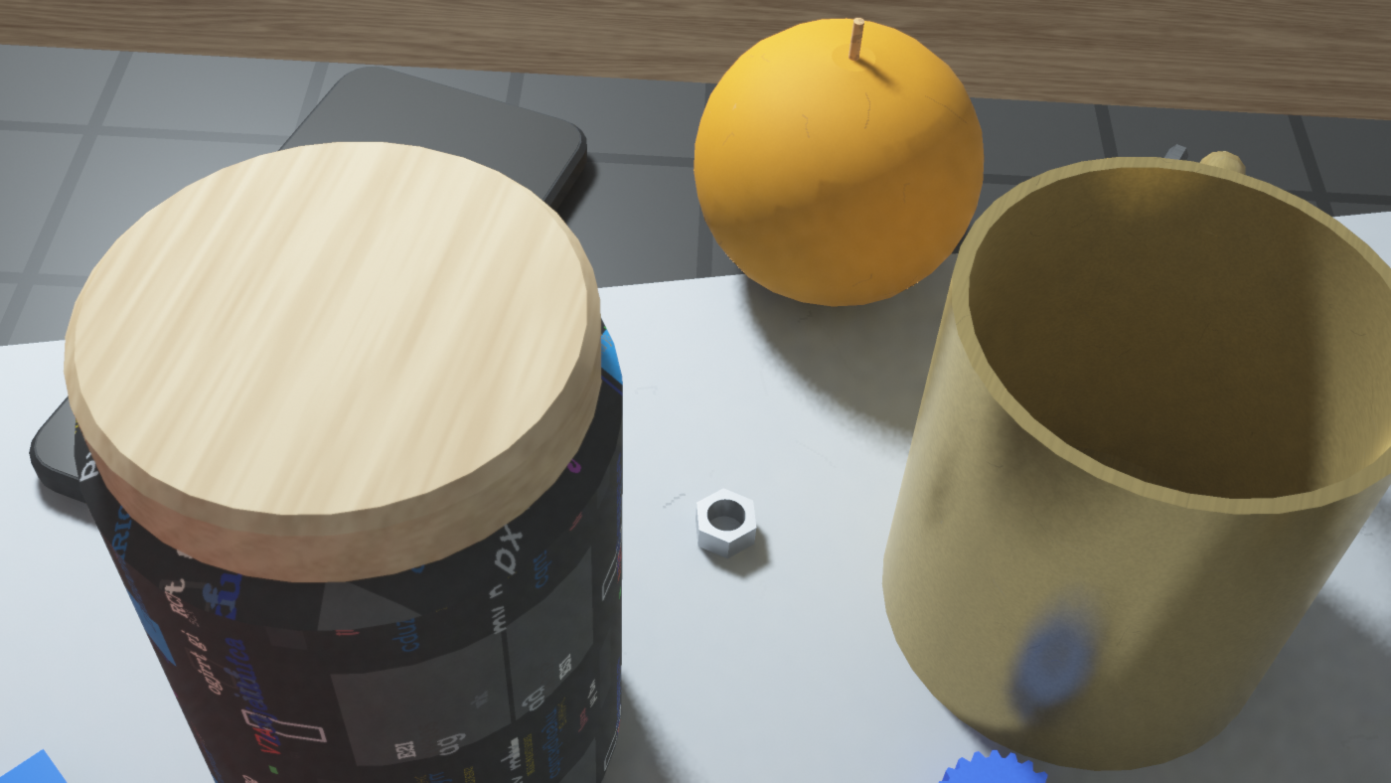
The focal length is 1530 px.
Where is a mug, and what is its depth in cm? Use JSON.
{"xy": [1159, 385], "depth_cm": 33.8}
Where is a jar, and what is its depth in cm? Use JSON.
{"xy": [362, 468], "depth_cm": 20.2}
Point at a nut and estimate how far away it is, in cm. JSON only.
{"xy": [730, 509], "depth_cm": 34.7}
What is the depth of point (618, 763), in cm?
31.0
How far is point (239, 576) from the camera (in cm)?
20.9
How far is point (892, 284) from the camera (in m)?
0.37
